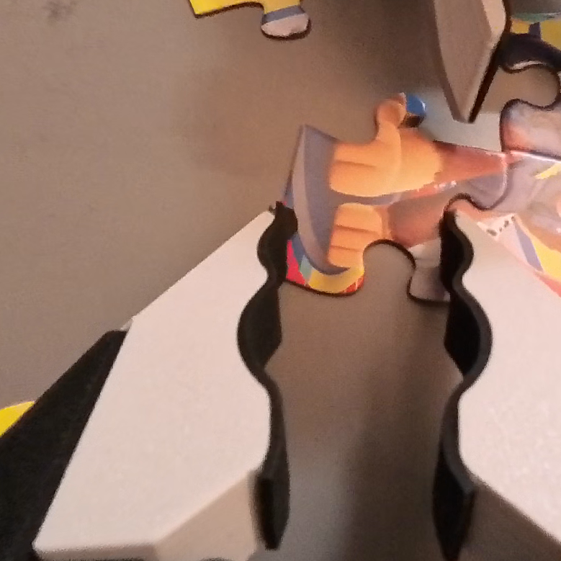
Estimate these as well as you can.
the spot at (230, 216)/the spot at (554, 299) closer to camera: The spot at (554, 299)
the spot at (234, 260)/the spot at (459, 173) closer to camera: The spot at (234, 260)
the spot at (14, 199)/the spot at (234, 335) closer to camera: The spot at (234, 335)
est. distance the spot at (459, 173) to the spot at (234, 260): 0.076 metres
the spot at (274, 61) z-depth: 0.170 metres
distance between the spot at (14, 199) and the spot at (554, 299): 0.144 metres
